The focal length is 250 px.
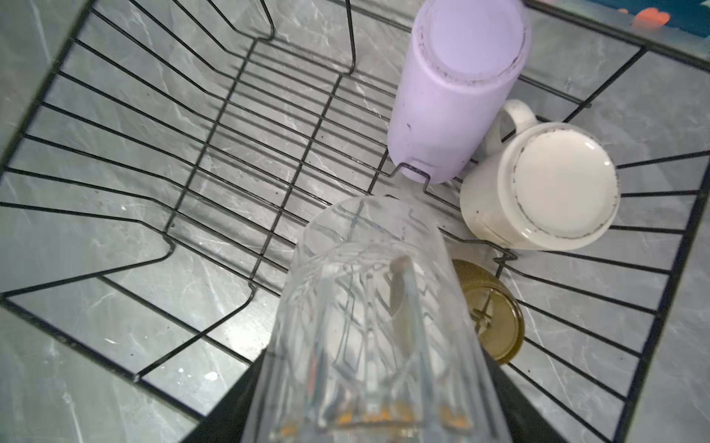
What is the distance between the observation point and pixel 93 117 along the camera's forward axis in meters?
0.309

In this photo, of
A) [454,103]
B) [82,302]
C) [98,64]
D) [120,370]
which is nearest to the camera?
[454,103]

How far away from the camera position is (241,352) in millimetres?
274

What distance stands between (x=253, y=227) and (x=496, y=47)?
26.8 cm

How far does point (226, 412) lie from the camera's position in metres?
0.062

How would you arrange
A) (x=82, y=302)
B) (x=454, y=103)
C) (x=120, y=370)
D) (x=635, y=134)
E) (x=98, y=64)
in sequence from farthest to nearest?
(x=98, y=64), (x=82, y=302), (x=635, y=134), (x=120, y=370), (x=454, y=103)

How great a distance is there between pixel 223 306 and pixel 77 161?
25.3cm

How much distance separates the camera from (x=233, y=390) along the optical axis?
2.65 inches

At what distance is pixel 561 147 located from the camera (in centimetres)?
16.5

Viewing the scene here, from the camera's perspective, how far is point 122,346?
0.284m

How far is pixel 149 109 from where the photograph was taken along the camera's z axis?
0.305 m

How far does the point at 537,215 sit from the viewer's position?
0.161m

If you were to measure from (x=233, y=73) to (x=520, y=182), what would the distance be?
0.332m

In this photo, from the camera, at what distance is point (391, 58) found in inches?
11.50

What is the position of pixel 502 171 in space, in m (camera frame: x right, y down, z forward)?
(0.087, -0.026, 0.167)

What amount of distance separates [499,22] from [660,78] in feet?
0.980

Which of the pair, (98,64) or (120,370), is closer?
(120,370)

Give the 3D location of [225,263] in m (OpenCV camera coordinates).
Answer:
(-0.166, 0.053, 0.282)

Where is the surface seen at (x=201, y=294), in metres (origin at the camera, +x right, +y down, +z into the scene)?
(-0.194, 0.086, 0.282)

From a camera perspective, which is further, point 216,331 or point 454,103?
point 216,331

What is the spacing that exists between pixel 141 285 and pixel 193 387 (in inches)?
4.92

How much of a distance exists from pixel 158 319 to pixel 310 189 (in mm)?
224

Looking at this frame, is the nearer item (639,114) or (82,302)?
(639,114)
